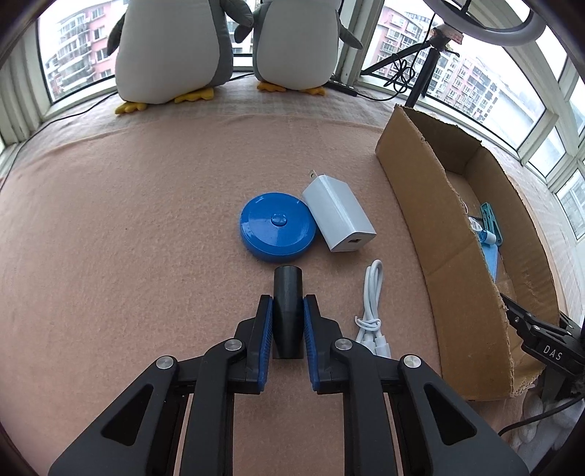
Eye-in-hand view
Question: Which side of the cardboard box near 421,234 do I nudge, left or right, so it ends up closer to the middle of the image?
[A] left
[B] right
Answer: B

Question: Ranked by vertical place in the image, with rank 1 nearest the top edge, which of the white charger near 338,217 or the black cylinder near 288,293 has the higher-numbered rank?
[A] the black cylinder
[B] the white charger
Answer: A

